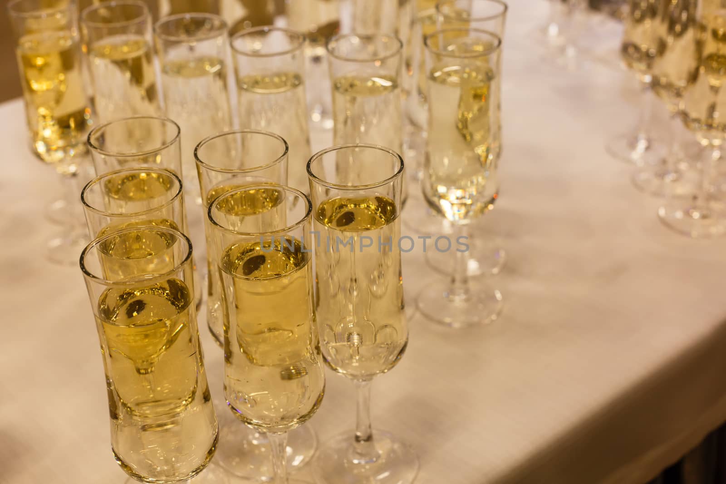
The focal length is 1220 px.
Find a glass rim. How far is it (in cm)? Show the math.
Pixel: (136, 278)
Endpoints: (80, 266), (191, 247)
Apparent size = √((191 − 80)² + (266 − 247)²) = 113 px
Real size ≈ 5.0 cm
Depth = focal length × real size ÷ apparent size = 1220 × 5.0 ÷ 113 = 54.0 cm
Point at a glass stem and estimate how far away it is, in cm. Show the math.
Pixel: (364, 425)
Endpoints: (362, 379), (365, 462)
Apparent size = √((365 − 362)² + (462 − 379)²) = 83 px
Real size ≈ 4.5 cm
Depth = focal length × real size ÷ apparent size = 1220 × 4.5 ÷ 83 = 66.1 cm
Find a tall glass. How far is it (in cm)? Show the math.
Pixel: (462, 161)
Endpoints: (459, 326), (464, 28)
Apparent size = √((464 − 459)² + (326 − 28)²) = 298 px
Real size ≈ 17.8 cm
Depth = focal length × real size ÷ apparent size = 1220 × 17.8 ÷ 298 = 72.9 cm
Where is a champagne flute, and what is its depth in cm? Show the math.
Pixel: (214, 182)
Endpoints: (234, 133), (255, 475)
Apparent size = √((255 − 234)² + (475 − 133)²) = 343 px
Real size ≈ 18.7 cm
Depth = focal length × real size ÷ apparent size = 1220 × 18.7 ÷ 343 = 66.5 cm
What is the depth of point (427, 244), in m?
0.850
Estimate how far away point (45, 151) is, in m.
0.813
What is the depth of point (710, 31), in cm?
78.8
